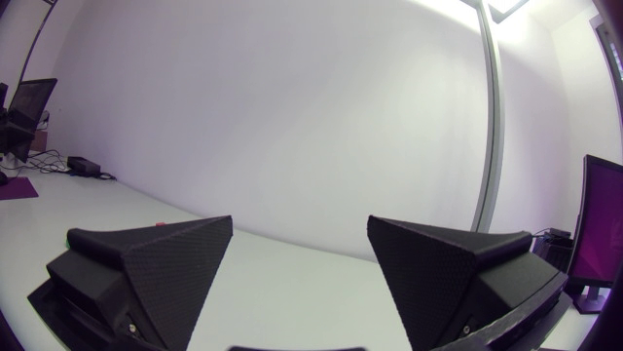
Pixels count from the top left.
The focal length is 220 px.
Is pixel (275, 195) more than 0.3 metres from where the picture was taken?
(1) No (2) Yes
2
